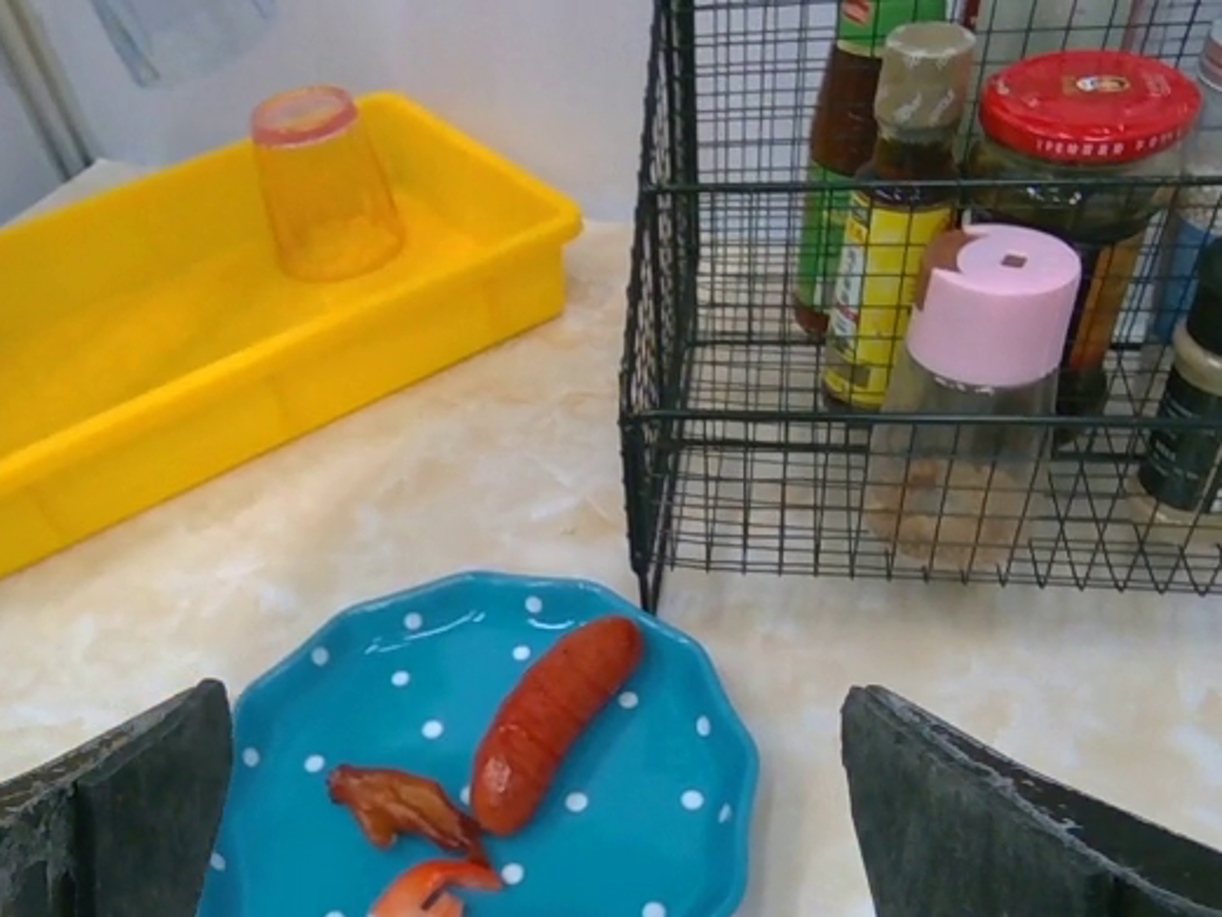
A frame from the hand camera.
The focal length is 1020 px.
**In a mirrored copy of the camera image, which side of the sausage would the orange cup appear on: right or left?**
Right.

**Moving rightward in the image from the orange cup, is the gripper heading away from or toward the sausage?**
Toward.

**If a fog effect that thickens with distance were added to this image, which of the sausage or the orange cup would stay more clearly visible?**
The sausage.

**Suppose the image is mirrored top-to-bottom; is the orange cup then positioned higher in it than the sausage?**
No.

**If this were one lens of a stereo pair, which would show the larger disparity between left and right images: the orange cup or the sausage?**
The sausage.

